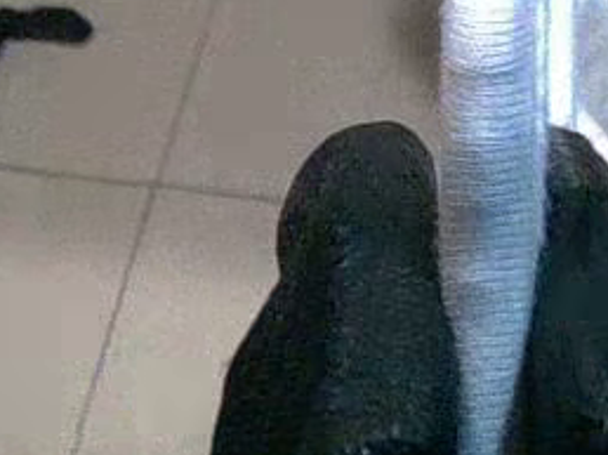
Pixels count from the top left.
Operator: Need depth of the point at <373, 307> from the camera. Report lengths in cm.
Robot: 6.5 centimeters
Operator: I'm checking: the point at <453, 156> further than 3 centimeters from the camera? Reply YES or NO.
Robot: YES
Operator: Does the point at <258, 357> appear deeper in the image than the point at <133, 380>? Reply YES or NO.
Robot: NO
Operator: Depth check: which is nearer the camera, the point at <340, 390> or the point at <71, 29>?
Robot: the point at <340, 390>
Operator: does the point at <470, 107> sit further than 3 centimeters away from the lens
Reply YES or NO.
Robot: YES
